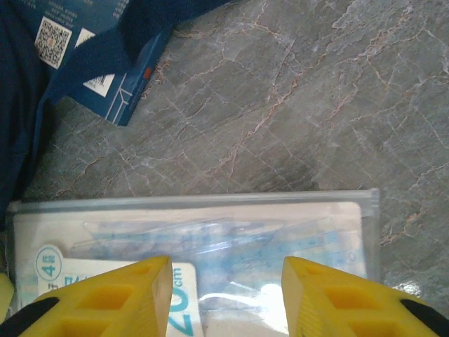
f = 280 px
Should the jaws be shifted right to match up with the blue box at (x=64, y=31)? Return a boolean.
False
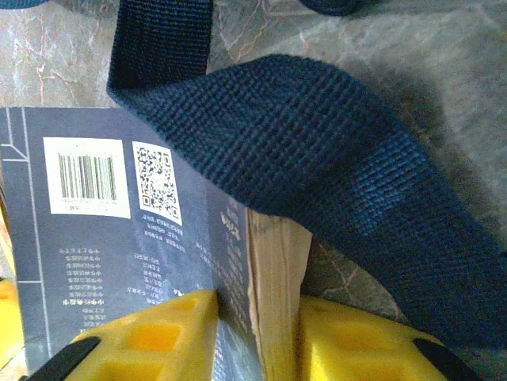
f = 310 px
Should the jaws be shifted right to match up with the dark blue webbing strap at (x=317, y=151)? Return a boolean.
True
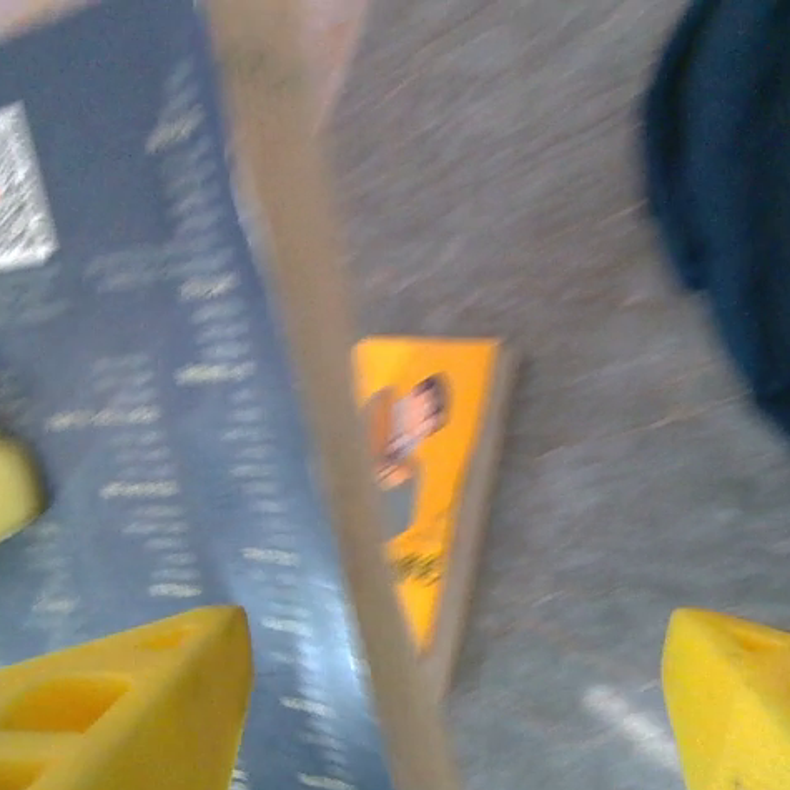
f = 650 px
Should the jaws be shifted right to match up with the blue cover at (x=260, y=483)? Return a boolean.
False
